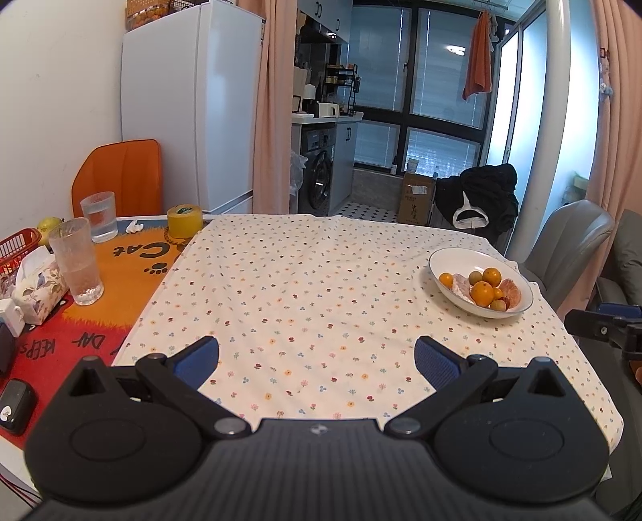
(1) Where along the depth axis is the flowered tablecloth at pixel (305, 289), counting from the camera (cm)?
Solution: 46 cm
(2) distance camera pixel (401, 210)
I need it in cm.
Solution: 264 cm
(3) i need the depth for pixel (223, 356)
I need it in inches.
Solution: 13 in
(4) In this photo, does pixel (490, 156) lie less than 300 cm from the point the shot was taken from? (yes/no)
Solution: yes
